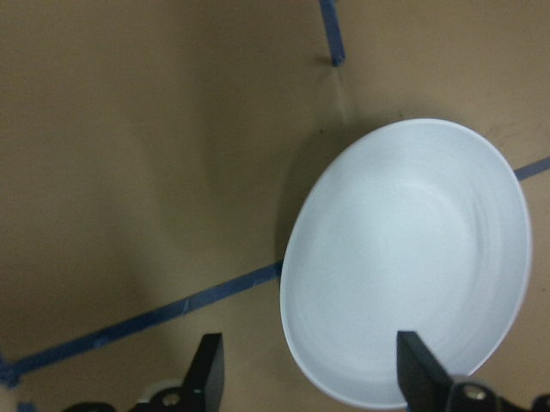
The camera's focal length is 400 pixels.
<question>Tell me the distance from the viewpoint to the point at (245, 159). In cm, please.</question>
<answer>24.3cm</answer>
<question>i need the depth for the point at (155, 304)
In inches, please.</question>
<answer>9.6in</answer>
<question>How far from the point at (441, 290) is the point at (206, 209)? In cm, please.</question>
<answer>19.3cm</answer>
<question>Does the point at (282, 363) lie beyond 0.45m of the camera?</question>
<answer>No</answer>
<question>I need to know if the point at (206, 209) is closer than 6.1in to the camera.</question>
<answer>No</answer>
